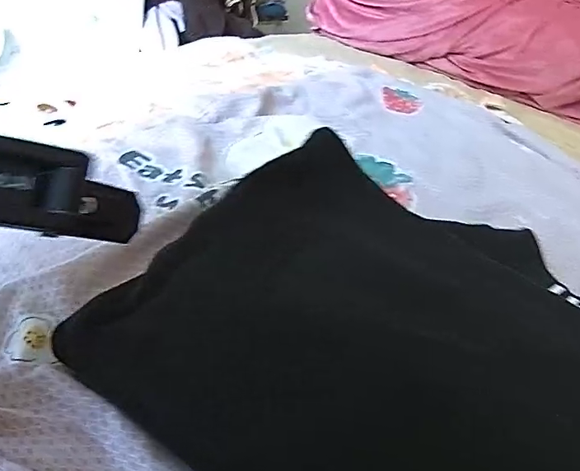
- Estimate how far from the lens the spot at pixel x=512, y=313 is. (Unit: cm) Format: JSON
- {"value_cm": 25}
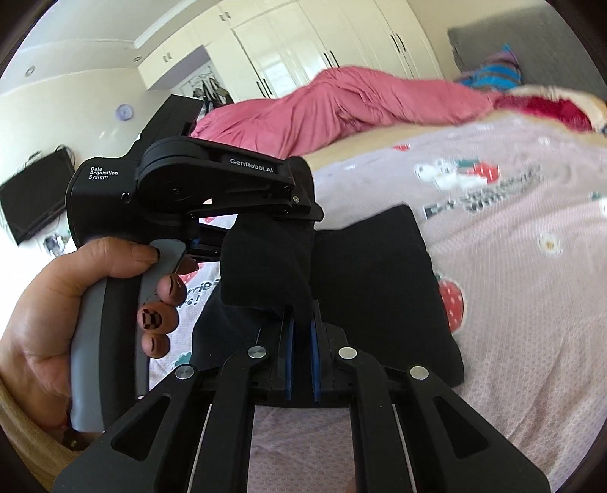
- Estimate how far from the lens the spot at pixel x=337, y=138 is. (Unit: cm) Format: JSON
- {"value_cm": 105}
